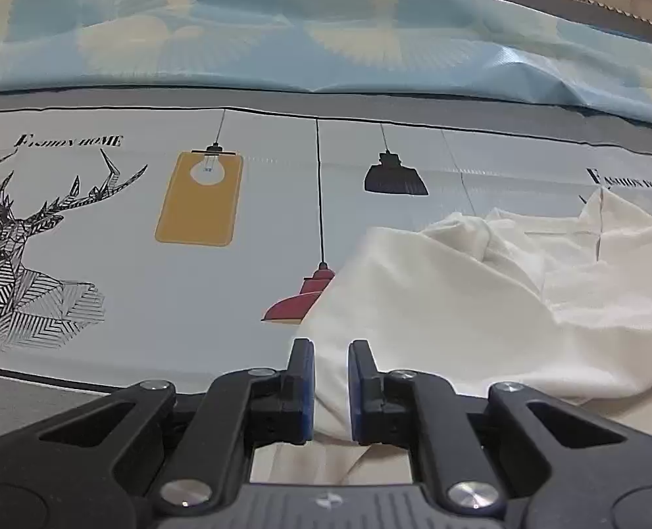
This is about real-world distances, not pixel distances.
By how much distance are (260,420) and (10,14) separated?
0.73 meters

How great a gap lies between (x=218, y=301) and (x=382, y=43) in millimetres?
421

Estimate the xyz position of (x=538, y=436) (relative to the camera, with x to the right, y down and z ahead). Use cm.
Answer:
(3.5, 2.9, 7.3)

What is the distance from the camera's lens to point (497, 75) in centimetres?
55.5

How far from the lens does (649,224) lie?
40.4cm

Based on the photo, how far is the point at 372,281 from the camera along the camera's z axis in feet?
0.94

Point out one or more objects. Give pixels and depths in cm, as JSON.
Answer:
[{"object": "light blue sheet", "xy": [280, 43], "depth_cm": 54.6}, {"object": "printed bed sheet", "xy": [83, 201], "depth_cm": 36.3}, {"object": "crumpled white garment", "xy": [510, 313], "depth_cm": 29.1}]

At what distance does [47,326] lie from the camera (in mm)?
281

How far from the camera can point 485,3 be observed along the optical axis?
0.63m

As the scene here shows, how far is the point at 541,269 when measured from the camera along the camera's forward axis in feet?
1.12

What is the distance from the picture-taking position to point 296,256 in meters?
0.35

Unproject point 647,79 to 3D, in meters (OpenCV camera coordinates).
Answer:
(0.563, -0.315, 0.676)

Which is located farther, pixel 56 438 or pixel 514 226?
pixel 514 226

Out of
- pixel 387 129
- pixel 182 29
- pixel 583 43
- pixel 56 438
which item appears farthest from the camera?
pixel 583 43

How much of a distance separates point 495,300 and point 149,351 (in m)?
0.21

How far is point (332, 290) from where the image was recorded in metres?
0.29

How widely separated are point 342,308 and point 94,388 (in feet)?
0.50

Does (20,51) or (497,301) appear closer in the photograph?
(497,301)
